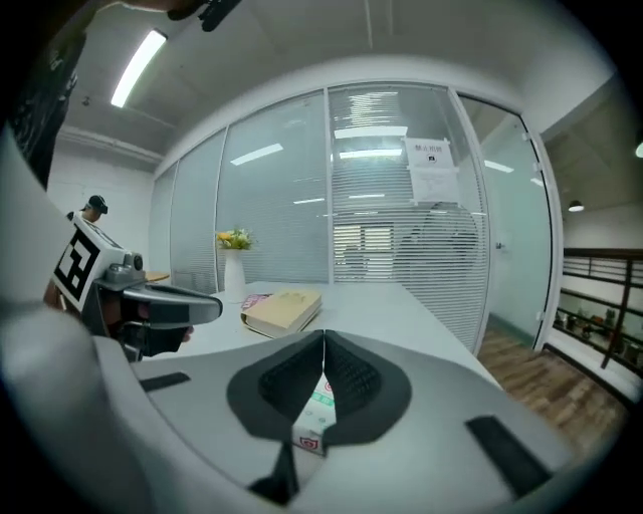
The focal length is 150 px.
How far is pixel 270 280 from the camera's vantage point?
111.2 centimetres

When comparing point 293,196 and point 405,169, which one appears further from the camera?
point 293,196

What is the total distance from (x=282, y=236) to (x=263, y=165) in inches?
25.62

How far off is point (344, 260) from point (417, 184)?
68.9cm

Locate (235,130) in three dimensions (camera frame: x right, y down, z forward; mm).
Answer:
(-949, -1362, 1190)

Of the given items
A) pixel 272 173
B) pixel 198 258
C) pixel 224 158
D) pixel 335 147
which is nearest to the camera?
pixel 335 147

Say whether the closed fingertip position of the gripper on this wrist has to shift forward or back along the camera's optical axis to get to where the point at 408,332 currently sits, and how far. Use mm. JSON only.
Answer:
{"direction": "forward", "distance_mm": 236}

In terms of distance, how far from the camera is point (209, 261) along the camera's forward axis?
129.2 cm

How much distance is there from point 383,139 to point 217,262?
171.5 cm

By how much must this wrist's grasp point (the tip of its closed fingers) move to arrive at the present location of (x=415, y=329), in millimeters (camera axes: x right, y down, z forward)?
(250, 140, 244)

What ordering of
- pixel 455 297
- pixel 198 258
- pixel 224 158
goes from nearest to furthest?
pixel 455 297 → pixel 224 158 → pixel 198 258

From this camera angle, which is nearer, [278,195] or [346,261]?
[346,261]

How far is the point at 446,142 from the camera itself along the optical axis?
74.1 centimetres

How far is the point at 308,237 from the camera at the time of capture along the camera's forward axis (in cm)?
102.1

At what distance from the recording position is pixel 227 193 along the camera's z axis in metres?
1.208

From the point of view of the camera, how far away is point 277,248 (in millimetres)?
1085

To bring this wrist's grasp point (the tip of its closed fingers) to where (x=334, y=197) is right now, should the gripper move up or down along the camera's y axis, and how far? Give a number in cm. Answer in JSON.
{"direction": "up", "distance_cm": 45.7}

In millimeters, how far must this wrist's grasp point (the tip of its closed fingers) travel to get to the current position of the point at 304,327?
339

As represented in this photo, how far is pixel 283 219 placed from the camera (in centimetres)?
106.4

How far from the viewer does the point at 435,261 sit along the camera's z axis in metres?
0.831

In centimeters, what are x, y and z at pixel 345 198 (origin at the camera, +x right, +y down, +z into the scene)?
(13.2, -39.0, 95.0)

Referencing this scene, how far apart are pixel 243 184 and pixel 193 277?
118.5 centimetres

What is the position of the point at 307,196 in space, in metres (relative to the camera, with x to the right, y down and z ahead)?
(-0.118, -0.430, 1.012)

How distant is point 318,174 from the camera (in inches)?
38.76

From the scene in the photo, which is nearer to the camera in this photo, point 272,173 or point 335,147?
point 335,147

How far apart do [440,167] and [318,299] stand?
1.114 meters

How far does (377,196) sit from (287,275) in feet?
2.668
